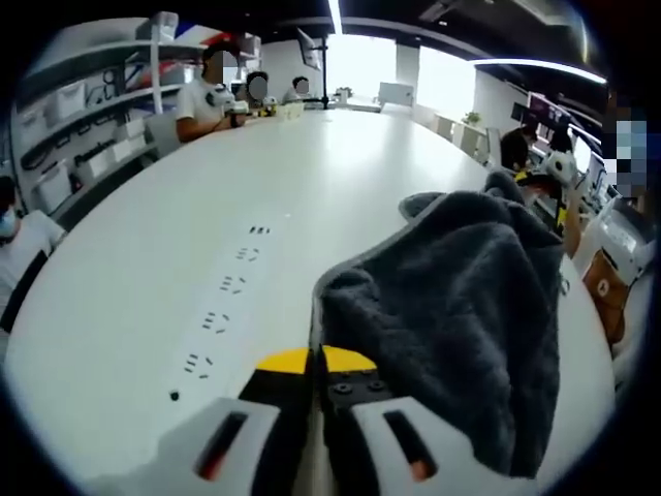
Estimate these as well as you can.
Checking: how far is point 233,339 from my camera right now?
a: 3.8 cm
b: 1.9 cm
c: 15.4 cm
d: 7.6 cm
c
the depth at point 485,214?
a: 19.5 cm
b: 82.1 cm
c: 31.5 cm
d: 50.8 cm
a
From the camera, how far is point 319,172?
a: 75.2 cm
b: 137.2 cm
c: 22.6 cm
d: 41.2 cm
d
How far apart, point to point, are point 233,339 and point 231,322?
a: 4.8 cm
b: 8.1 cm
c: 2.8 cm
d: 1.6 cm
d
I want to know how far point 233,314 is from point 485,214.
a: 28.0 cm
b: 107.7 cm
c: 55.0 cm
a
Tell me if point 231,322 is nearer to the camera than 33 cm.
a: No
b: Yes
b
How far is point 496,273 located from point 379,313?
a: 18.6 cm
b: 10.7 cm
b
